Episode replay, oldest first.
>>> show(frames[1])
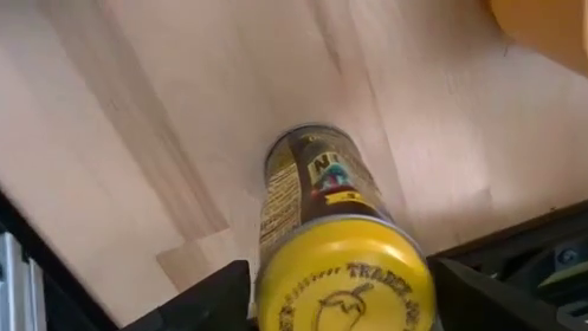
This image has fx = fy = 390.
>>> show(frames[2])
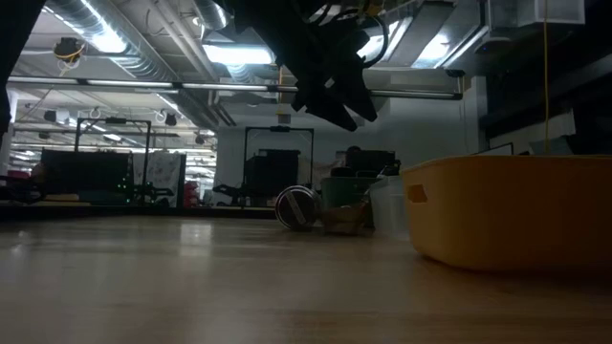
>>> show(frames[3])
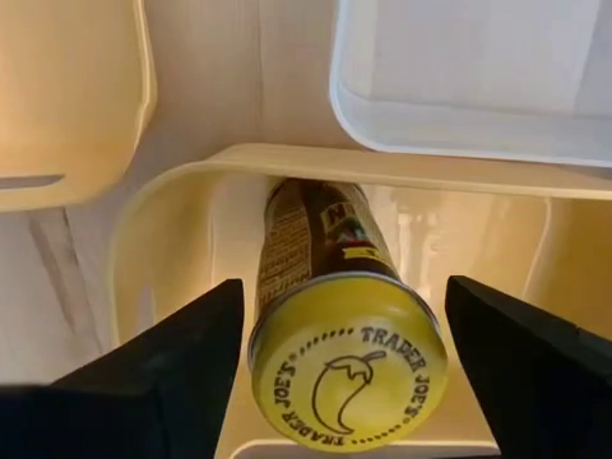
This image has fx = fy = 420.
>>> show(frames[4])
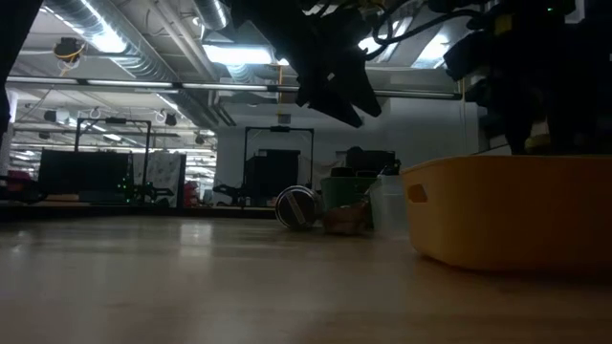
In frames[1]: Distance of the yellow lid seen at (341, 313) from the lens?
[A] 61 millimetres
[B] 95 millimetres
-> B
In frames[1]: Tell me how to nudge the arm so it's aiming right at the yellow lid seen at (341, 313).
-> left: 3 millimetres, then down: 1 millimetre
